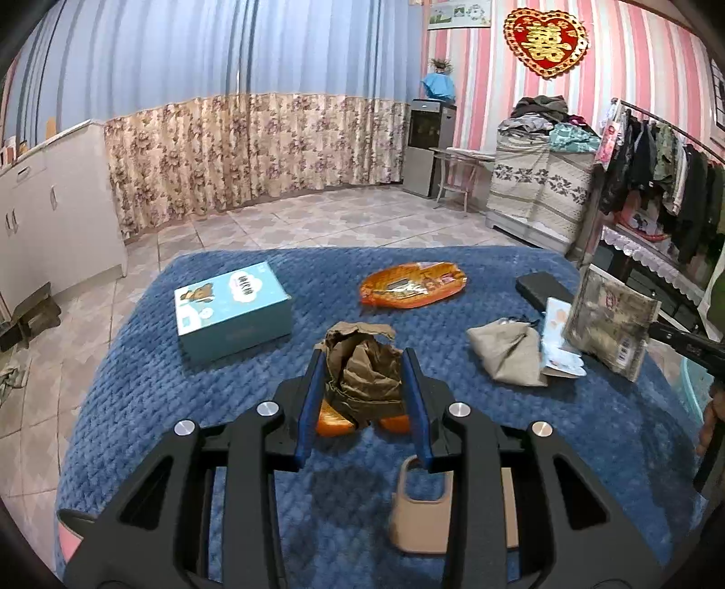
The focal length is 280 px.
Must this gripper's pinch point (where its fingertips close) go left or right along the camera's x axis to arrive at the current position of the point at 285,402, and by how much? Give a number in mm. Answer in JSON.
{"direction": "left", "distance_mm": 24}

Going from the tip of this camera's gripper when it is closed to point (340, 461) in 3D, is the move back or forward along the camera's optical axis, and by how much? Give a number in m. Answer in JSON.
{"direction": "forward", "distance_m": 0.042}

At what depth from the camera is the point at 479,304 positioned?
33.3 cm

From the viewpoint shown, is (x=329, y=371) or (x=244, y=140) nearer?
(x=329, y=371)

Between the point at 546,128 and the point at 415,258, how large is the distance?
1956mm

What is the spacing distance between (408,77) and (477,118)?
34.51 inches

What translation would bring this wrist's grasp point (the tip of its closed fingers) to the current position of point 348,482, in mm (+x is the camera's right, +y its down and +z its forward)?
(-9, 99, 29)

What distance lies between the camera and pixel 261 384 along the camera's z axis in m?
0.221

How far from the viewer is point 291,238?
168.4 cm

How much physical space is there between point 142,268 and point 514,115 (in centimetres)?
273.9

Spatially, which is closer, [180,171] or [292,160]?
[180,171]

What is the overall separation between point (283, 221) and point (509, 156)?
177.2 cm

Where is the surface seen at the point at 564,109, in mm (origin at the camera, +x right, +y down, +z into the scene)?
(1537, -1357, 1372)

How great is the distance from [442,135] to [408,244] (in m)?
1.488

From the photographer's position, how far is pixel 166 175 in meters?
1.579

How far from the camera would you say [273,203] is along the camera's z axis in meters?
2.268

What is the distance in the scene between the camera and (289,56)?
163.6 cm

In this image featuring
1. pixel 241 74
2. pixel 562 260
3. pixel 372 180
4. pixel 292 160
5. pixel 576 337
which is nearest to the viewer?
pixel 576 337

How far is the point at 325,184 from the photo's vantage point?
2.563 m

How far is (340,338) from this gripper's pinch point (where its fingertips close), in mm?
15

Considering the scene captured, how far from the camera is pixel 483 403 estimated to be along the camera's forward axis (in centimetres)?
21.6

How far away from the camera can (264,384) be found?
0.220 m

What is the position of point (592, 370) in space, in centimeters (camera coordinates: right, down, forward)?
(26.9, 9.6, 23.4)

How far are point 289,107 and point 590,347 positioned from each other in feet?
8.086

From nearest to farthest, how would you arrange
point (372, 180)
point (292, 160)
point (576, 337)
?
point (576, 337), point (292, 160), point (372, 180)

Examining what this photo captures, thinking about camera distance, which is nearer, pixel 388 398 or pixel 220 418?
pixel 388 398

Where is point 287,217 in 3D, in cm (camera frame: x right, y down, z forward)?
(-55.3, -52.6, 199.0)
